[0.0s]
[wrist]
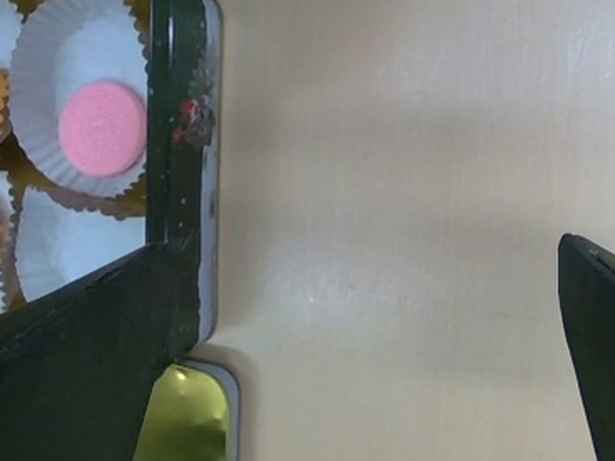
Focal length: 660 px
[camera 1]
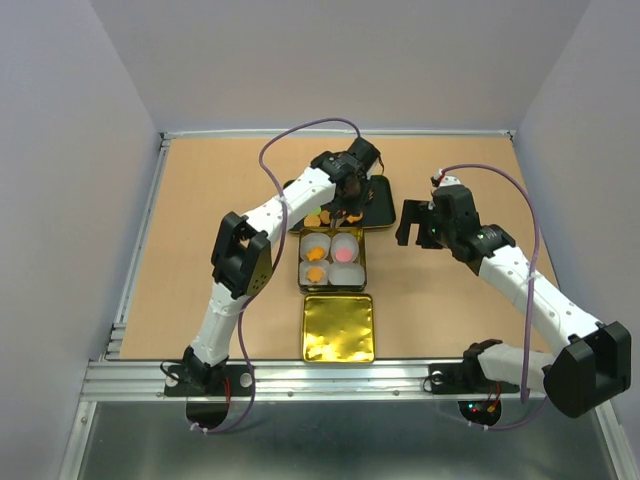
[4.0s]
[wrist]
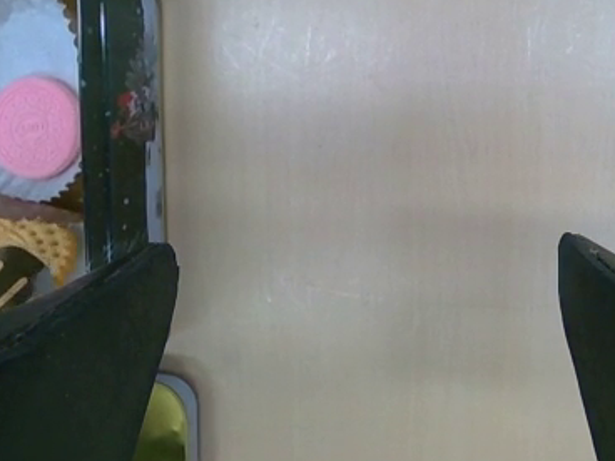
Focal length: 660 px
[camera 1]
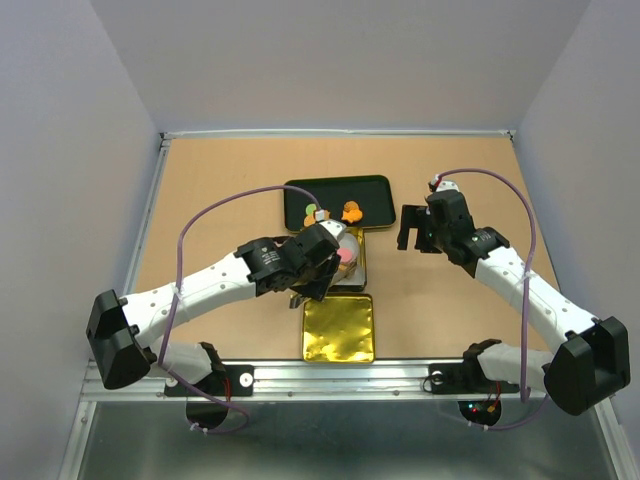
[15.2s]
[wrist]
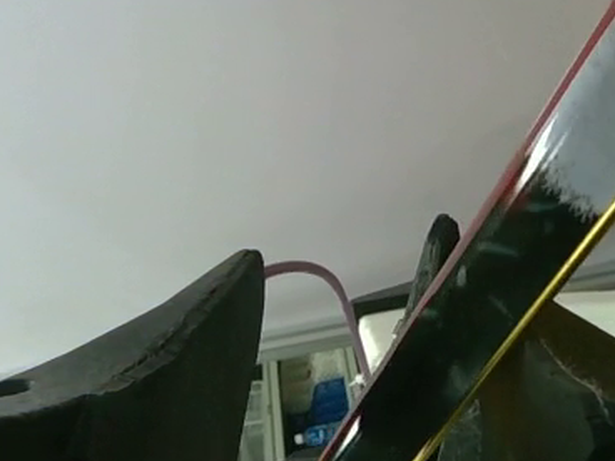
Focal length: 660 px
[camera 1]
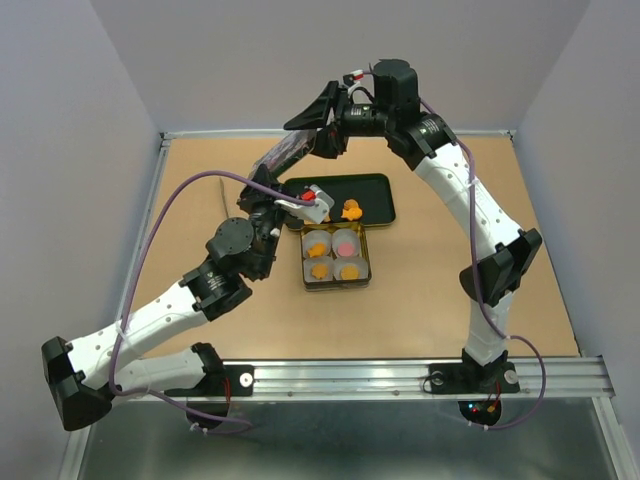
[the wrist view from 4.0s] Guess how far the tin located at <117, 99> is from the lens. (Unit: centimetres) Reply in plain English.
Roughly 25.7 centimetres.
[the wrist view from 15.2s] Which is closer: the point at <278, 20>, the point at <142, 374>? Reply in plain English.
The nearer one is the point at <142, 374>.
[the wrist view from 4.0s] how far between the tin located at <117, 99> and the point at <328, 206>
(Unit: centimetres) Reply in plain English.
The distance is about 9.3 centimetres.
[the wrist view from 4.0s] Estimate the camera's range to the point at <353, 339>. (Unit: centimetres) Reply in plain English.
29.0 centimetres.
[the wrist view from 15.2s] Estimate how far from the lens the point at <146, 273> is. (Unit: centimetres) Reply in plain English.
About 82.3 centimetres from the camera.
